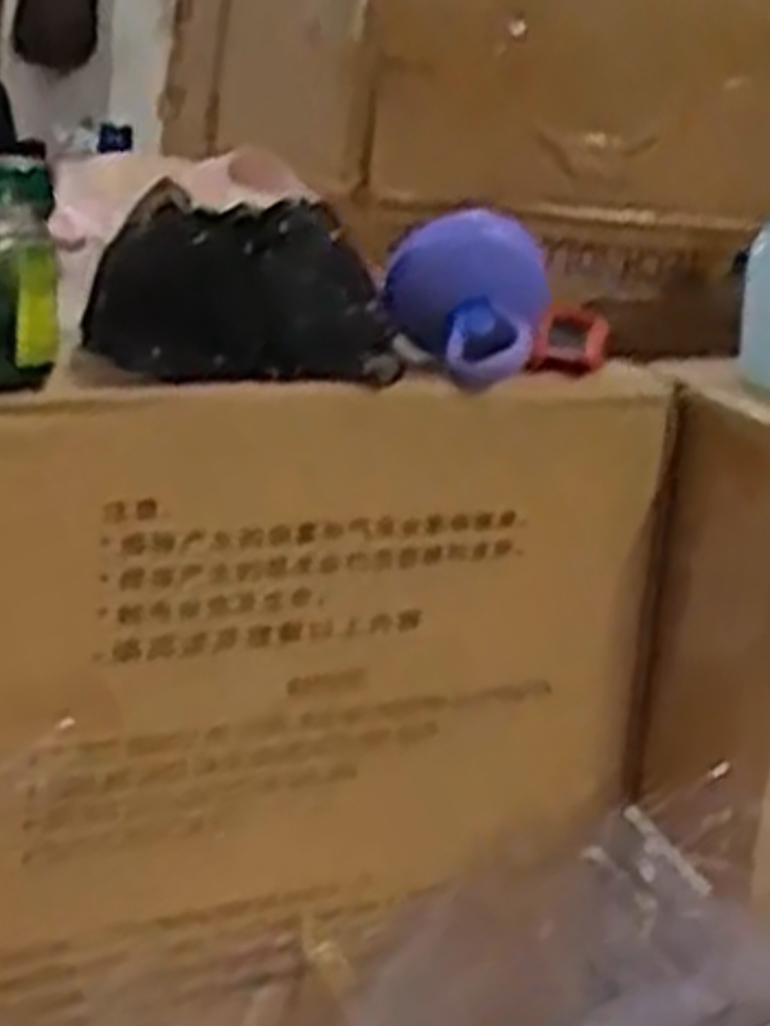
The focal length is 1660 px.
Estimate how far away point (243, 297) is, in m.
0.523
